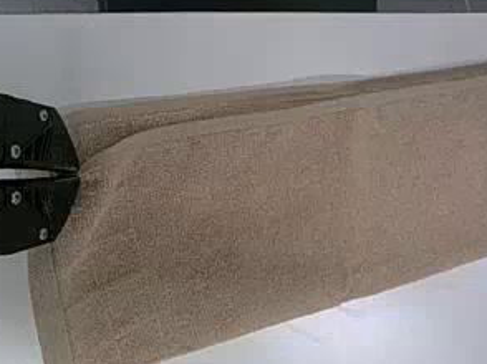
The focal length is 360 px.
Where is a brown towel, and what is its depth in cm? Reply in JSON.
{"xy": [257, 205], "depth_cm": 24.9}
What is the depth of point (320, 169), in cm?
26.0
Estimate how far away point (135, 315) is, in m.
0.232
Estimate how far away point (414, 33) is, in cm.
27.9
